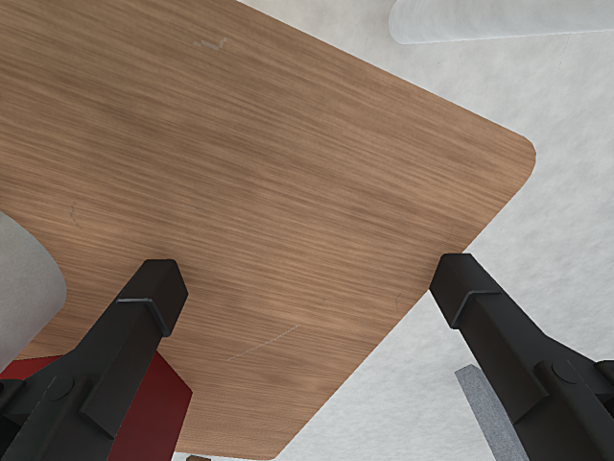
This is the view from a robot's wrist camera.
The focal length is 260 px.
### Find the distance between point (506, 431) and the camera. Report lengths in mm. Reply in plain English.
I'd estimate 1130 millimetres.

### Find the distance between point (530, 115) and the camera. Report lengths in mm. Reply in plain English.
I'd estimate 684 millimetres.

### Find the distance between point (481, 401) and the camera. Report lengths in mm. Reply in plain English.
I'd estimate 1253 millimetres.

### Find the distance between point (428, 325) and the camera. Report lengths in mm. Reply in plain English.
I'd estimate 1180 millimetres.

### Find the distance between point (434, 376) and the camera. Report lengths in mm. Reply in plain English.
I'd estimate 1439 millimetres.

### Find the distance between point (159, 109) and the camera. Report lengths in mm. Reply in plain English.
I'd estimate 65 millimetres.

